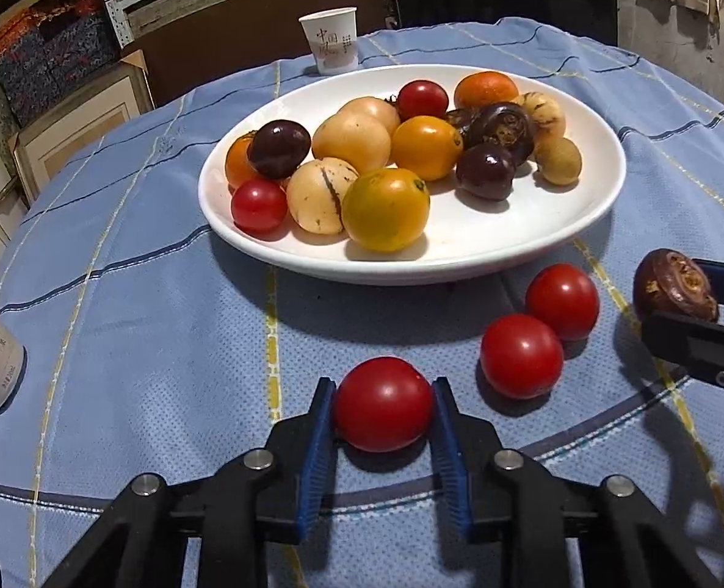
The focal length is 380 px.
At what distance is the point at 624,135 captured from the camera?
0.218 meters

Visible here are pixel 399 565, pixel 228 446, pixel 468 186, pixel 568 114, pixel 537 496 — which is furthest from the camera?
pixel 568 114

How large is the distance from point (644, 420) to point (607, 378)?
2.4cm

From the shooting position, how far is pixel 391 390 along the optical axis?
10.7cm

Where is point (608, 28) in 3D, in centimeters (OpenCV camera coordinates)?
(104.4, -116.1, 105.3)

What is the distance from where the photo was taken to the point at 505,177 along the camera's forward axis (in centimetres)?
17.2

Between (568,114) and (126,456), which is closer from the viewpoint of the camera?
(126,456)

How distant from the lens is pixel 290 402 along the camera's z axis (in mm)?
142

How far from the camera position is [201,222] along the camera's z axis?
0.235 metres

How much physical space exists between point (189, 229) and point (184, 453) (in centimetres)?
15.4

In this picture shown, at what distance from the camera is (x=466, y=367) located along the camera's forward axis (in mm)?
140

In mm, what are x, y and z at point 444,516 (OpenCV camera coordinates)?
(26, 73, 105)

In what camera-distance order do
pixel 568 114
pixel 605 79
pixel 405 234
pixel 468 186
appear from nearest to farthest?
pixel 405 234, pixel 468 186, pixel 568 114, pixel 605 79

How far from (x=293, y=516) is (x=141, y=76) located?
1357 mm

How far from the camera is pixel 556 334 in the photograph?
12.6cm

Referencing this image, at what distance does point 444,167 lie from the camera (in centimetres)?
18.9

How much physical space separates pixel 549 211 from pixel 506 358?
103mm

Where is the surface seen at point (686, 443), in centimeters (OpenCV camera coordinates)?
(12.5, 5.8, 9.6)

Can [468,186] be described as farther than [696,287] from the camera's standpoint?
Yes

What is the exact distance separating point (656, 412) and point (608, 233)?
10.4cm

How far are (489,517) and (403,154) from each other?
0.570ft

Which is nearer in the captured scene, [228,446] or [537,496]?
[537,496]

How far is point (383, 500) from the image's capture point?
4.43 inches
